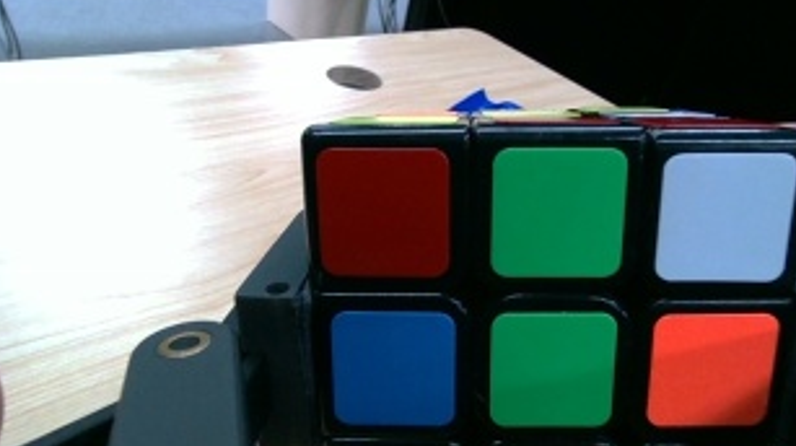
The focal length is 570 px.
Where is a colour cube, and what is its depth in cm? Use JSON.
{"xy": [556, 252], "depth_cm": 7.1}
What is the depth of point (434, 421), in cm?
7.6
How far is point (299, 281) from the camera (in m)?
0.076
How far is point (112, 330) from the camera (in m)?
0.237
